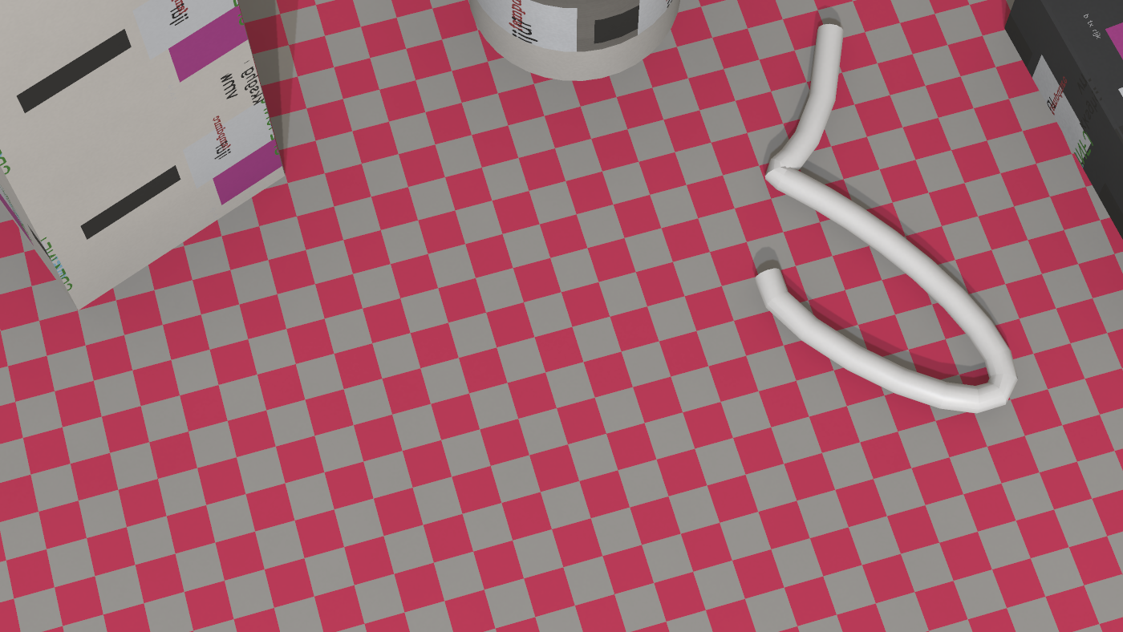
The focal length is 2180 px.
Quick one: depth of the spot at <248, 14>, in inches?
approx. 22 in
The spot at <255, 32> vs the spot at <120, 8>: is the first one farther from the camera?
yes
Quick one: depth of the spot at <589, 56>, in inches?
approx. 21 in
